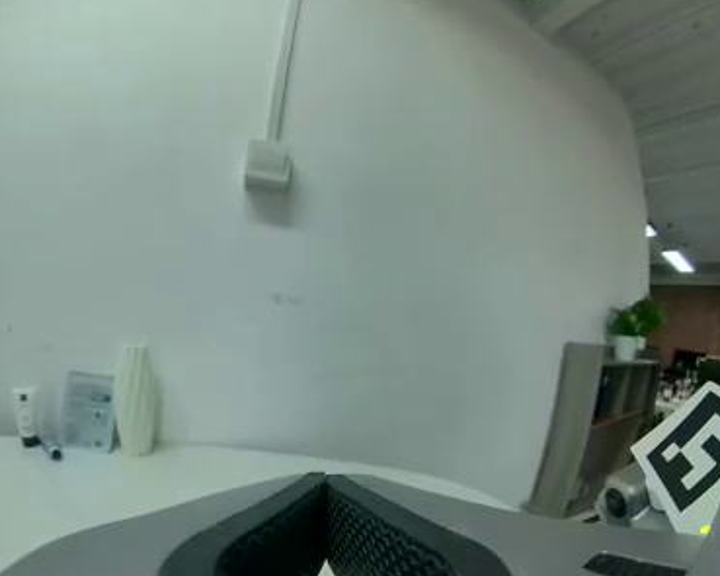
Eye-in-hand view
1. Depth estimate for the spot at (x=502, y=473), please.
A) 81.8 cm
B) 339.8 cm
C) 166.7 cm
A
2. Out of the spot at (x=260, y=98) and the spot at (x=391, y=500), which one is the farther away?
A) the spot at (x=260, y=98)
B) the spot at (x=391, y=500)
A
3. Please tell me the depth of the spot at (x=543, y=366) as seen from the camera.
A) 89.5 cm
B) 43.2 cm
A
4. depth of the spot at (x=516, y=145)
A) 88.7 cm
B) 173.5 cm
A
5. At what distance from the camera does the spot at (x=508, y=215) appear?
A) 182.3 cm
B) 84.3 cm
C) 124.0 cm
B
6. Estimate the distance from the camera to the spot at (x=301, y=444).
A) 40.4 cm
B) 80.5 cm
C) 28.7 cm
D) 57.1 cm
D
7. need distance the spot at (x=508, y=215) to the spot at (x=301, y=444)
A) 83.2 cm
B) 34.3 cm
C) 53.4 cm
A
